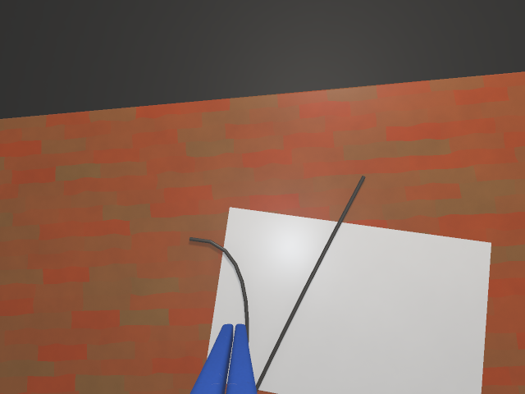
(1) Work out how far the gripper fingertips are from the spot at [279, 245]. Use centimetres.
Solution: 23.4 cm
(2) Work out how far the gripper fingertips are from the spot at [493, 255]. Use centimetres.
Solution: 34.8 cm
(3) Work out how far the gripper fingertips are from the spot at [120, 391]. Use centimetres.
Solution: 33.1 cm
